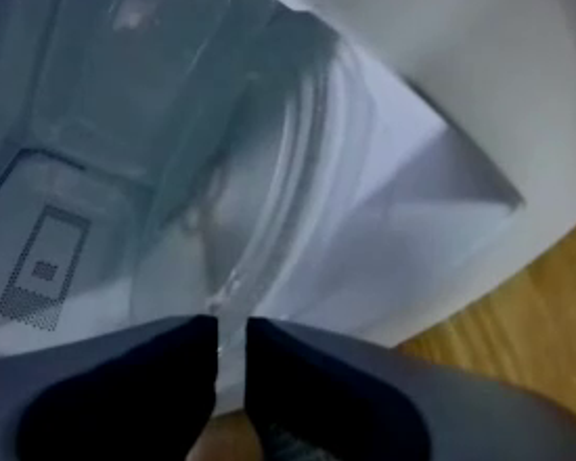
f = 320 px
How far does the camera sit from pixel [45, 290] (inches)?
9.6 in.

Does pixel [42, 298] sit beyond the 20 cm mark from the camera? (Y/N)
Y.

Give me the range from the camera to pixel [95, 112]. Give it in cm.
28.1 cm.

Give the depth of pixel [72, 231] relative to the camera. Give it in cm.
29.0 cm.

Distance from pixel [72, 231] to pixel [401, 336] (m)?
0.324 m.

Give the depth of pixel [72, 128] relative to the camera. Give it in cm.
28.6 cm.

